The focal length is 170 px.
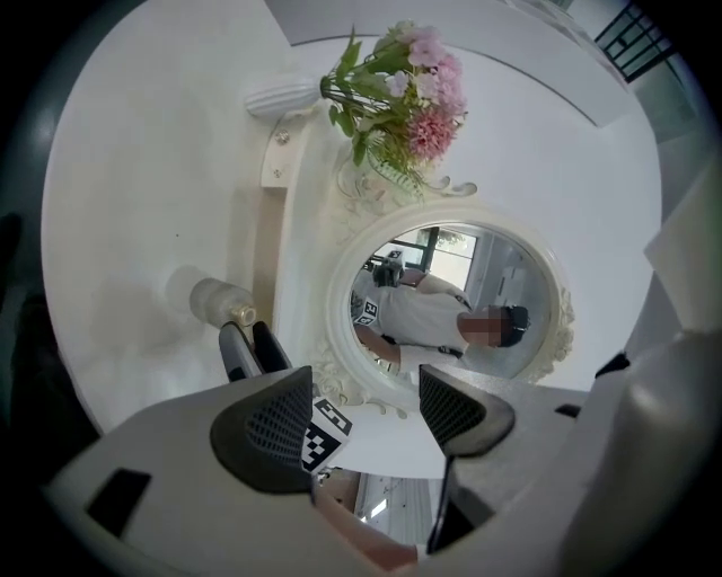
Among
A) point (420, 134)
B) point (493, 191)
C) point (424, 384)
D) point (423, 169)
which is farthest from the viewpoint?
point (493, 191)

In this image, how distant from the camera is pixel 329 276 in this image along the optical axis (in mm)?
359

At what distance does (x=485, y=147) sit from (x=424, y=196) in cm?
22.0

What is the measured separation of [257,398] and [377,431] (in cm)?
56.5

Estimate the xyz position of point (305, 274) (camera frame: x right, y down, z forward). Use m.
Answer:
(-0.123, -0.024, 0.352)

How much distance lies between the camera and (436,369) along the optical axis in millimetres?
80

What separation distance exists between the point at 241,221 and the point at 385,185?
28.1 cm

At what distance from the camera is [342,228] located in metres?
0.350

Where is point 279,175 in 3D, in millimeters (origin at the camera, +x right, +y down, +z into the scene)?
(-143, -190, 245)

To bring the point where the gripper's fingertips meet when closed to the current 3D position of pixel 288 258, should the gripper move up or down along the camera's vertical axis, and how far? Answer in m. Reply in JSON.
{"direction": "up", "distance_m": 0.100}

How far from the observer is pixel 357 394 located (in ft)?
1.307

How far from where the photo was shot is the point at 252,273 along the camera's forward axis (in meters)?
0.307

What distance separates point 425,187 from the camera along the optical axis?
31.6cm

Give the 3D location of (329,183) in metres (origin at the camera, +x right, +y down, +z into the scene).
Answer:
(-0.071, -0.223, 0.333)

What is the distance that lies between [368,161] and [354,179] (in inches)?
6.23

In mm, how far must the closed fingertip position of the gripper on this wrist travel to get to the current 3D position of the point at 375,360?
347

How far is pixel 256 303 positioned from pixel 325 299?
0.151m

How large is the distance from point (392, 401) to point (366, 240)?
0.401 meters

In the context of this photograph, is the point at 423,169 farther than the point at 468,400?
Yes

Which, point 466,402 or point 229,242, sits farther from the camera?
point 229,242

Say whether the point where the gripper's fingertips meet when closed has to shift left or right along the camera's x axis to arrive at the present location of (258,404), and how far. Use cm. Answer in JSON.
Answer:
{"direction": "left", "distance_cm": 4.3}

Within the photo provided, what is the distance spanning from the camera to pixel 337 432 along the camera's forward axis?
17.4 centimetres

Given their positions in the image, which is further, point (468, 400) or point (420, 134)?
point (420, 134)

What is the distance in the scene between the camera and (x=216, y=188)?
0.178m

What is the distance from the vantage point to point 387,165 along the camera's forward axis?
174 millimetres

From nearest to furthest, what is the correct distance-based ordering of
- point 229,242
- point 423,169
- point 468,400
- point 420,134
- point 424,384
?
point 468,400
point 424,384
point 420,134
point 423,169
point 229,242

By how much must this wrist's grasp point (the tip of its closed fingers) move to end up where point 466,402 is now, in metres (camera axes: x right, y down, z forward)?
(0.031, -0.009, -0.059)
